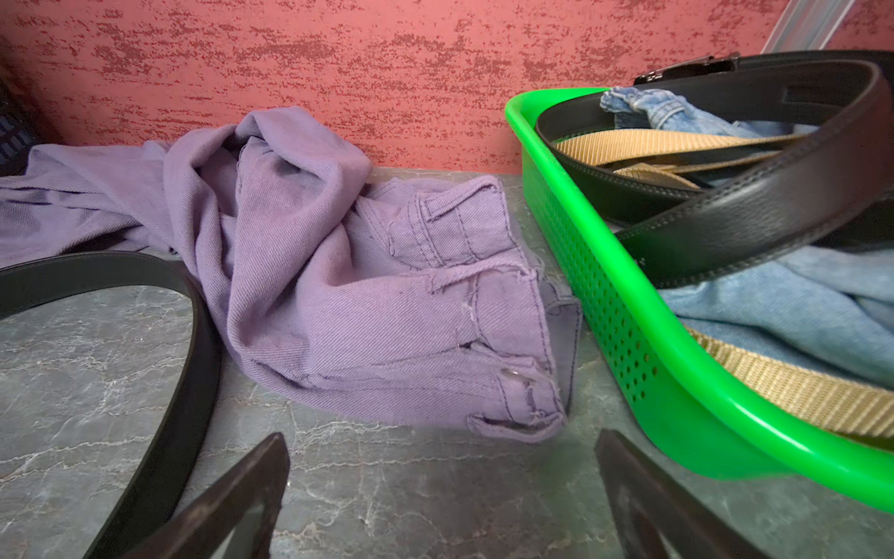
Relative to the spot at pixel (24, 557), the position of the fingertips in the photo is higher.
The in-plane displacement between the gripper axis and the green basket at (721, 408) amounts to 10 cm to the right and 0 cm up.
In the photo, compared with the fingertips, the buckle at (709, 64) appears higher.
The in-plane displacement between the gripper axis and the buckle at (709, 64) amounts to 25 cm to the right and 12 cm up.
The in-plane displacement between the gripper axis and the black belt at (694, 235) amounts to 11 cm to the right and 4 cm up.
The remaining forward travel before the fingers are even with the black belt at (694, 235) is 7 cm.
